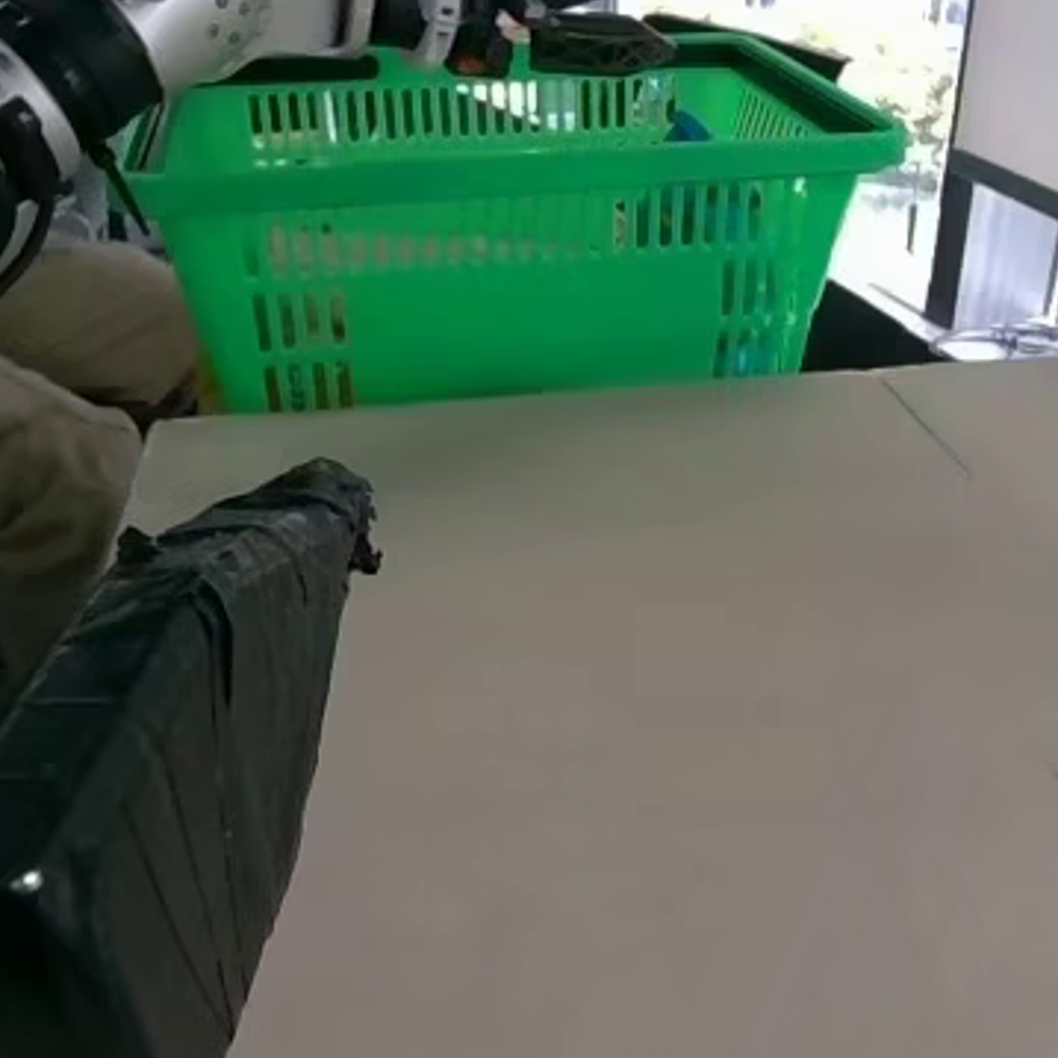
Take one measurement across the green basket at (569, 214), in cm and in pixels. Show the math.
Real span ~ 31.6 cm
Endpoints: (166, 246), (854, 193)
Apparent span = sqrt((854 - 166)**2 + (246 - 193)**2) = 690 px
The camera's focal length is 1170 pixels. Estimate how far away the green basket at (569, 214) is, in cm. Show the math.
Distance from the camera = focal length * real span / apparent span = 1170 * 31.6 / 690 = 53.6 cm
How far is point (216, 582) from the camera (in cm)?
7.4
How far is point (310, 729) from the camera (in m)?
0.088
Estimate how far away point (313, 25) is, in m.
0.482
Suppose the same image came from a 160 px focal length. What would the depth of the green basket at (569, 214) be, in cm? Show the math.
Distance from the camera = focal length * real span / apparent span = 160 * 31.6 / 690 = 7.3 cm
